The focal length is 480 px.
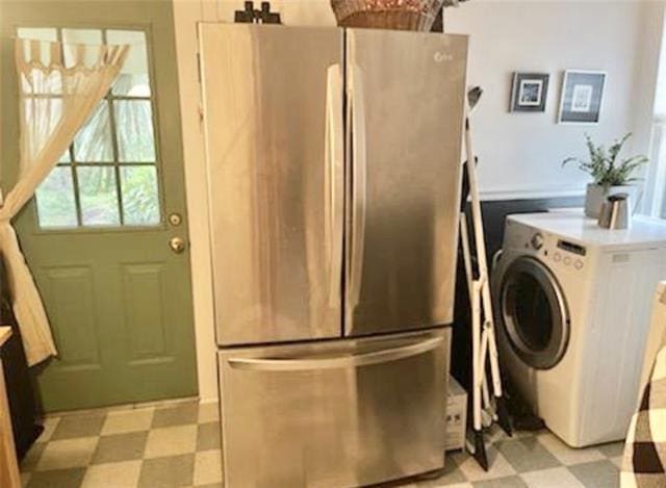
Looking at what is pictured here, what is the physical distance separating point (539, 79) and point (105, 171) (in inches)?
89.6

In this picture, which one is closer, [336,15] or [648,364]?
[648,364]

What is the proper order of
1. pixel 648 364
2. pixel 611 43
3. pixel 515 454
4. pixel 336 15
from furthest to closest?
pixel 611 43 > pixel 515 454 > pixel 336 15 > pixel 648 364

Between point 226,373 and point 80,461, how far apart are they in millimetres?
1021

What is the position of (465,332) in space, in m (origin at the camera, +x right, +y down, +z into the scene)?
(0.64, 0.43, 2.35)

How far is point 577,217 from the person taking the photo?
2.47 meters

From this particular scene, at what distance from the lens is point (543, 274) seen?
221cm

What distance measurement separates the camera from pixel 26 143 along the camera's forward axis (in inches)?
82.7

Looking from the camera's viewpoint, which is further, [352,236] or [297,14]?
[297,14]

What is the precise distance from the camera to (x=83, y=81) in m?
2.10

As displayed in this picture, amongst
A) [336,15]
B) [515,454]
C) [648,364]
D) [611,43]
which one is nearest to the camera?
[648,364]

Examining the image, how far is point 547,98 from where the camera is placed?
268cm

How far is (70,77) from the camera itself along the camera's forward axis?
2.09m

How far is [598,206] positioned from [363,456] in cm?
169

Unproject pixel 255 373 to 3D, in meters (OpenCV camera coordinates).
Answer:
(-0.27, 0.45, 1.68)

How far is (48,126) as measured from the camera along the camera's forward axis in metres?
2.11

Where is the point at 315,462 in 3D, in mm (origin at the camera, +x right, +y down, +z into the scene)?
(-65, 825, 1827)

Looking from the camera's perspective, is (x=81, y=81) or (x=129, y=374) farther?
(x=129, y=374)

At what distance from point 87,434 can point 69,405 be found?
0.74 ft

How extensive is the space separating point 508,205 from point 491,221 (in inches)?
5.3

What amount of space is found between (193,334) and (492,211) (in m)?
1.76

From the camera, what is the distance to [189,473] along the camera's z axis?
6.77 feet

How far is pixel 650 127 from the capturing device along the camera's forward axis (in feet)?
9.26
